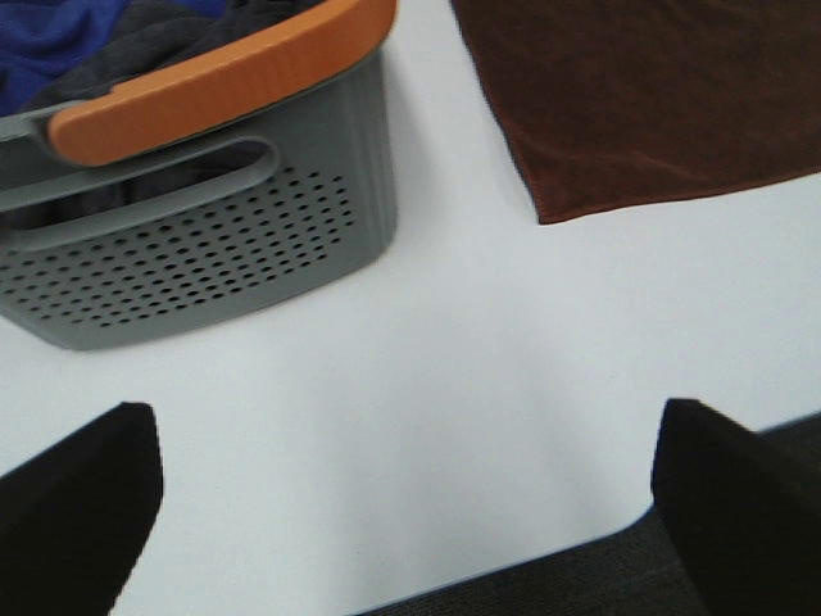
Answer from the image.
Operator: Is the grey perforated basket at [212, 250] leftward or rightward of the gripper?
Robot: Left.
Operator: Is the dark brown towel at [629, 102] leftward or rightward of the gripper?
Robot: Right.
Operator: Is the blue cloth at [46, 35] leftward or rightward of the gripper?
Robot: Left.
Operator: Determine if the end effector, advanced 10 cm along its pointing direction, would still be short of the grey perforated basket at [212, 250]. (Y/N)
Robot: Y.
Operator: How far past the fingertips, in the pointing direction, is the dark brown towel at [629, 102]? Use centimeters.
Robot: 37 cm.
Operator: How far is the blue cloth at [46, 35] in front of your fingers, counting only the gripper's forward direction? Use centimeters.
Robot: 32 cm.
